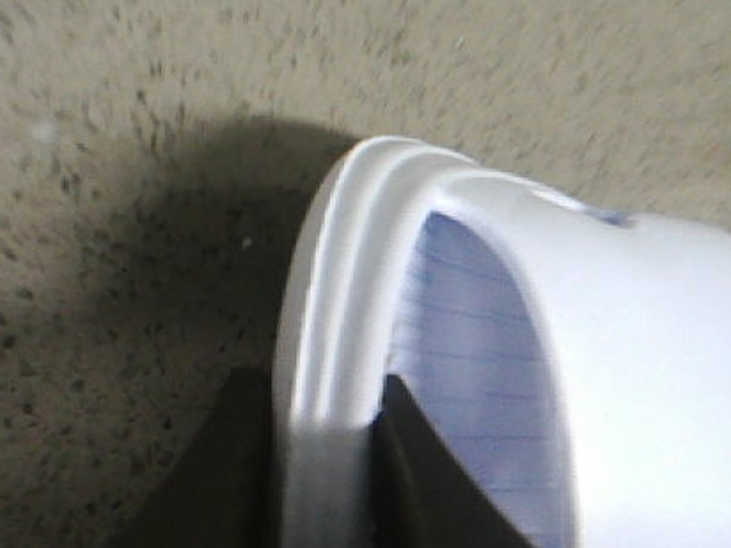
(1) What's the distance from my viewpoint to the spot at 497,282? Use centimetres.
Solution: Roughly 13.9 cm from the viewpoint.
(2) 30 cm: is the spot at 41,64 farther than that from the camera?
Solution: Nope.
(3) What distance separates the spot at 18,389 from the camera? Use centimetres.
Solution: About 13.6 cm.
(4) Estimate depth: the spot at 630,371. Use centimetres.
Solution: The depth is 14.2 cm.
